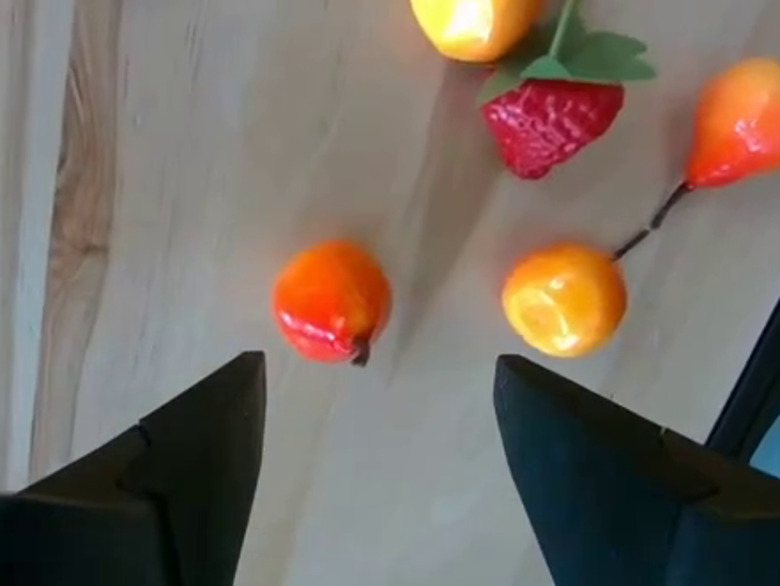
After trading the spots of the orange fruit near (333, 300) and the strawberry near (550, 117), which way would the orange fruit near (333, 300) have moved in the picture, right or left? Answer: right
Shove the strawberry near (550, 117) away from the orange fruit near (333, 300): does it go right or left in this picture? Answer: right
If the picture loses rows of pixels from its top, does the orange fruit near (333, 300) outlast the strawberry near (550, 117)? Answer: yes
